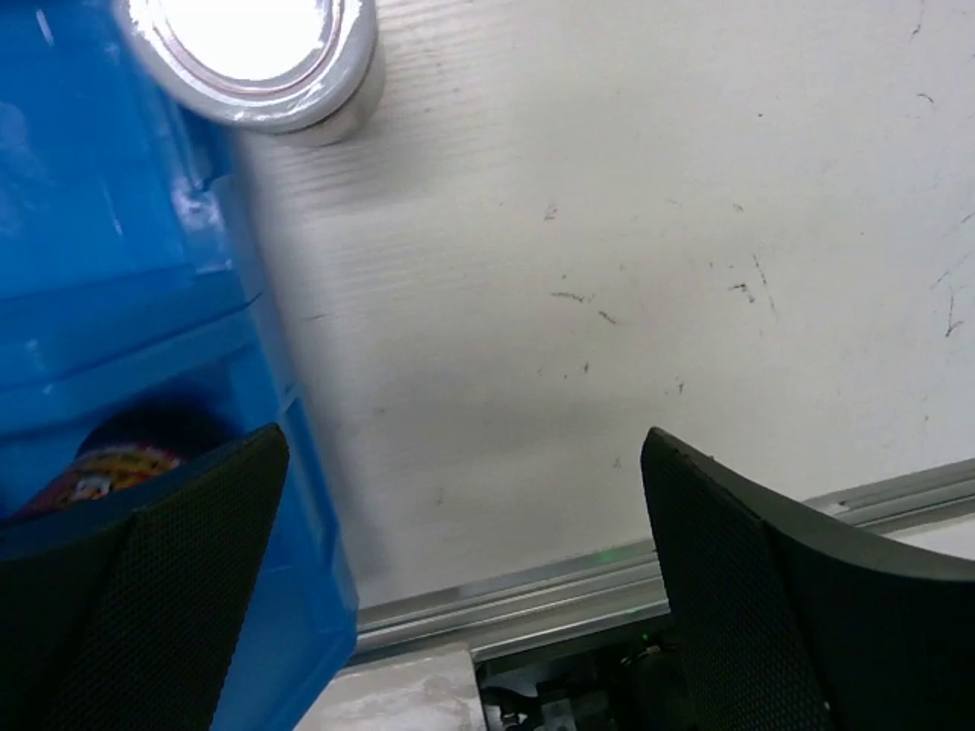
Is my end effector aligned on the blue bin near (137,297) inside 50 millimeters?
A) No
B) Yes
A

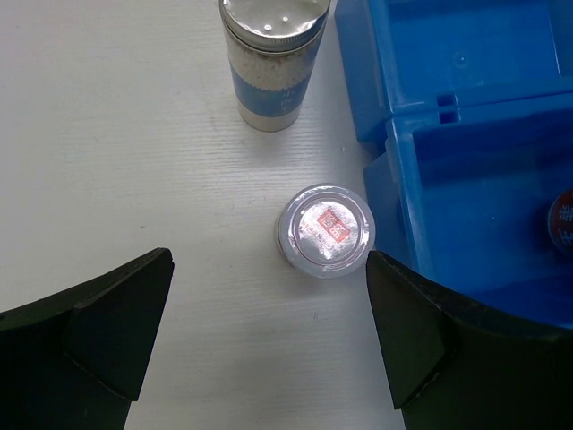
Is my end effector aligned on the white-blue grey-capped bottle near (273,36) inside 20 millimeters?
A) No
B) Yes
A

